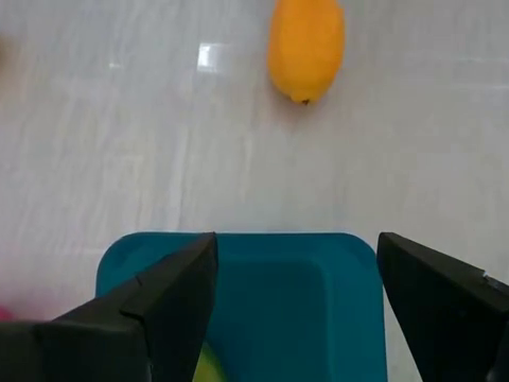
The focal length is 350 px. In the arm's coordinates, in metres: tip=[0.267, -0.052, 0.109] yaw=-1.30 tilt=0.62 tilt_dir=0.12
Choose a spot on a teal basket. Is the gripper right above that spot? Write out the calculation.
Teal basket: at (296, 330)
Going straight down, the gripper lands at: (264, 270)
Gap right in the picture ≈ 0.019 m
Gap up in the picture ≈ -0.035 m
Picture right, in the arm's axes = (cos(yaw), sin(yaw)) = (cos(-1.30), sin(-1.30)) = (0.267, -0.964)
Picture up, in the arm's axes = (-sin(yaw), cos(yaw)) = (0.964, 0.267)
Move = gap right * picture right + gap up * picture up = 0.019 * (0.267, -0.964) + (-0.035) * (0.964, 0.267) = (-0.029, -0.028) m
New position = tip + move = (0.267, -0.052) + (-0.029, -0.028) = (0.238, -0.080) m
Length of the move = sqrt((-0.029)^2 + (-0.028)^2) = 0.040 m
Lined up (within 0.02 m)? 0.040 >= 0.02, so no
